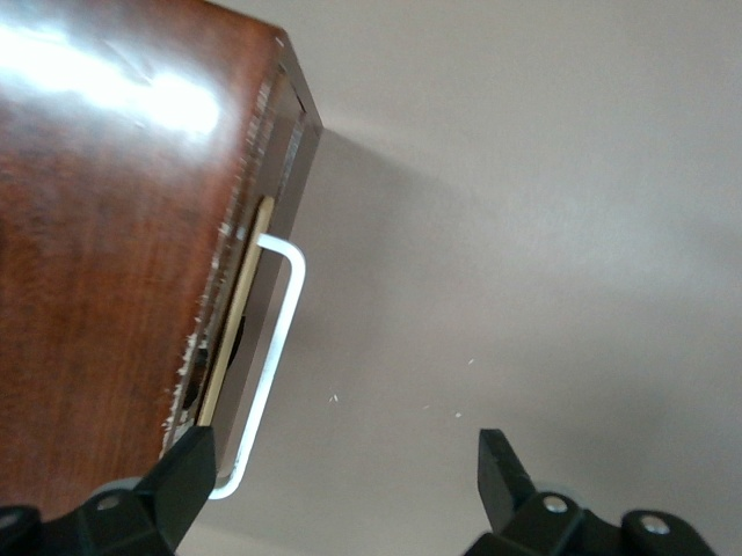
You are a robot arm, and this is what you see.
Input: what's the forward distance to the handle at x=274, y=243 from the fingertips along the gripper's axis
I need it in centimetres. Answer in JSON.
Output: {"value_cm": 9.7}
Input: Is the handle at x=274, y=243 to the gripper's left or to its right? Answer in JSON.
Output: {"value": "left"}
